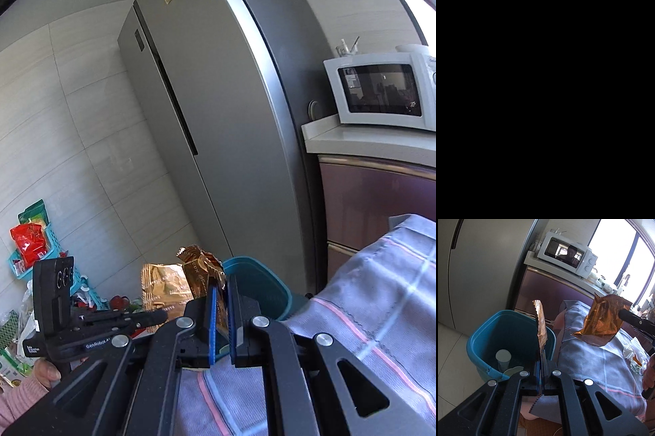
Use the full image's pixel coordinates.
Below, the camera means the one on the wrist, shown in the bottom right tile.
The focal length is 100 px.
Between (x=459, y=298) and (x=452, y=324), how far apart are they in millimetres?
360

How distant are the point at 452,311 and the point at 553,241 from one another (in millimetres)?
983

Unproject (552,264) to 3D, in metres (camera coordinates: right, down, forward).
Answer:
(0.048, -0.448, 0.638)

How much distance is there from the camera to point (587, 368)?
0.18m

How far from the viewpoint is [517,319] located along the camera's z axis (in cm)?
30.4

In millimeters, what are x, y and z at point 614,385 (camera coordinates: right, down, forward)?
(164, 135, 173)

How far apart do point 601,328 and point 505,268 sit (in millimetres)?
517

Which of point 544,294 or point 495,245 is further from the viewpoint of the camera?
point 544,294

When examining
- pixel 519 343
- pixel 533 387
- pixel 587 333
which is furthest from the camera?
pixel 519 343

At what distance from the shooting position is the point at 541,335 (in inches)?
4.27

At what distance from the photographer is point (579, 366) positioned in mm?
177

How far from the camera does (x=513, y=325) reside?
12.28 inches

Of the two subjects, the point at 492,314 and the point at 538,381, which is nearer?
the point at 538,381

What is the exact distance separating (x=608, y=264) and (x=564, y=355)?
143.1 cm

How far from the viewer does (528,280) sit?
57.5 centimetres

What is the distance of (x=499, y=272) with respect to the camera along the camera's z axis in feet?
1.47

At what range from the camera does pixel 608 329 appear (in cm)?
14.2
